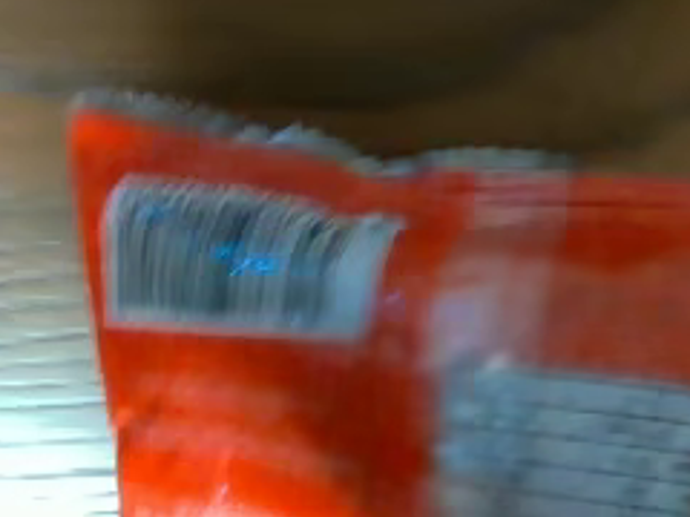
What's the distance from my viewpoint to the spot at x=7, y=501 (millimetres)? It's roughly 153mm from the lens.
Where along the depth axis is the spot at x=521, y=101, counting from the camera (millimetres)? 153mm or so.
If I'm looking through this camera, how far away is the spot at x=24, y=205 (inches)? Roughly 5.7in.
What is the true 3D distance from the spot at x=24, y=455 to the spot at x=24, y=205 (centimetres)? Somewhere around 4.2cm.
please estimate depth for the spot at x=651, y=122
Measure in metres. I'd estimate 0.156m.
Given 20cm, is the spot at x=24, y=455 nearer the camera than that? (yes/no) Yes.
